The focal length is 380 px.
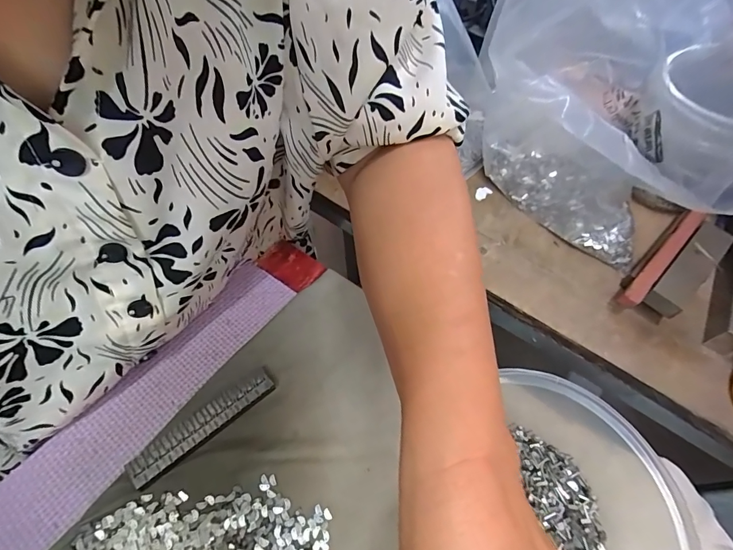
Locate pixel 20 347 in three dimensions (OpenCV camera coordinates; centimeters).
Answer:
(-17.9, 3.8, 20.0)

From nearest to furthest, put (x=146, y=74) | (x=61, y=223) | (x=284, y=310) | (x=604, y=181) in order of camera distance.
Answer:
(x=146, y=74)
(x=61, y=223)
(x=284, y=310)
(x=604, y=181)

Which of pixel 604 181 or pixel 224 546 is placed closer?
pixel 224 546

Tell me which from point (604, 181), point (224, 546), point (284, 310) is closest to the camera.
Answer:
point (224, 546)

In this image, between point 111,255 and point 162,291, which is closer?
point 111,255

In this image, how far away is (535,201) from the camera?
36.4 centimetres

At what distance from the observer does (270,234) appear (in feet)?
1.180

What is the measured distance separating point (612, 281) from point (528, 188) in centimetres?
11.1

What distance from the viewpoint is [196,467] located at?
0.248 m

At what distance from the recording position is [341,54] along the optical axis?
0.187 m

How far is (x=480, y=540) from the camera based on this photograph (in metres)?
0.113

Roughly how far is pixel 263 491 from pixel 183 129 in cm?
21.6

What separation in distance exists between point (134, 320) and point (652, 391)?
0.355 m

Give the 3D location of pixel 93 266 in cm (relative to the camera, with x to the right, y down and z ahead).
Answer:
(-14.1, -0.5, 19.9)

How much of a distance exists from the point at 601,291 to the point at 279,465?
284 millimetres

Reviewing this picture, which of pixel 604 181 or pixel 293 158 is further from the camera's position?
pixel 604 181

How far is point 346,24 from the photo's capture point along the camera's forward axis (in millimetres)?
179

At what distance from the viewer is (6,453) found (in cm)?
31.1

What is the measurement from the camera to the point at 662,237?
342 mm

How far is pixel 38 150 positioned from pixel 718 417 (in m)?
0.418

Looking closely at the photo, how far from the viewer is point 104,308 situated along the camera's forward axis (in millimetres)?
215

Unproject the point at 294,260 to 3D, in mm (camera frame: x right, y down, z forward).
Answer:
(-68, -14, 362)

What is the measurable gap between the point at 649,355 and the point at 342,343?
0.236 m
